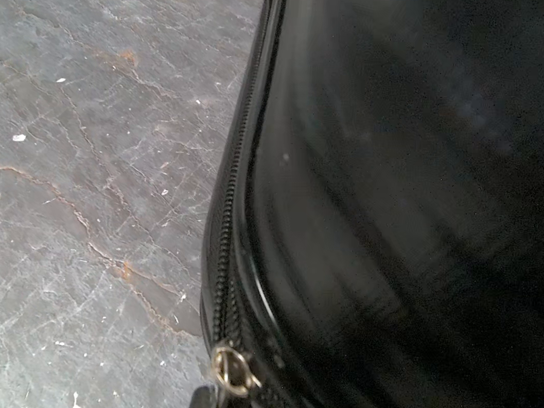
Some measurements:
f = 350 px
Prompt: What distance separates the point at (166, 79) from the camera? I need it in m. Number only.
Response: 0.284

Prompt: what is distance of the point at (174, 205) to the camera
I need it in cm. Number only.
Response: 22.4

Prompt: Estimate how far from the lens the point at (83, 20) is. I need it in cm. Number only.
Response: 29.8

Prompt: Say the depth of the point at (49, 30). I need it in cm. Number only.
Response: 28.1

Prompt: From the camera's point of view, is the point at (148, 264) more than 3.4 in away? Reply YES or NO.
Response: YES

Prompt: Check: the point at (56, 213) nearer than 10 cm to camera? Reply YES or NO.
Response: NO

